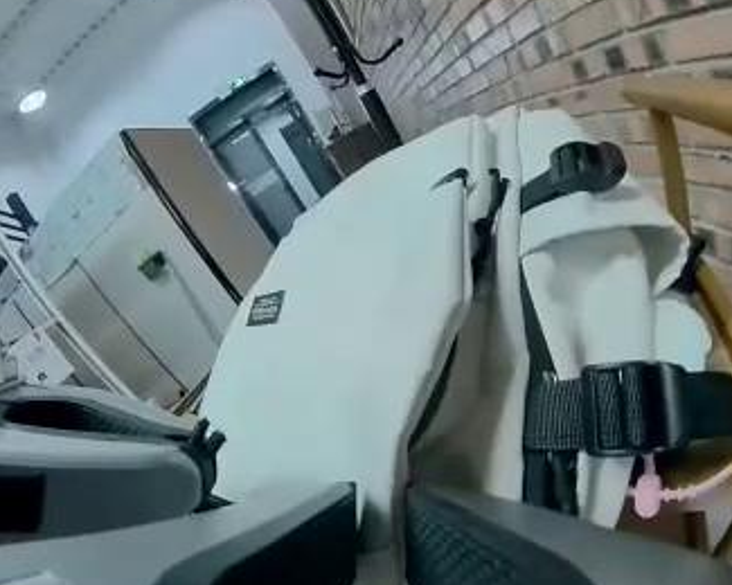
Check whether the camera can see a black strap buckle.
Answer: Yep.
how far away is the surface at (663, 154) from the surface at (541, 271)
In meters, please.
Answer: Around 0.223 m.
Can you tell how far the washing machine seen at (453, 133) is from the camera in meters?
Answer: I can't answer that: there isn't a washing machine in the photo.
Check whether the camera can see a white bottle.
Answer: Nope.
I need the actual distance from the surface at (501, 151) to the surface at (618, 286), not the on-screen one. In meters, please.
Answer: Around 0.120 m.
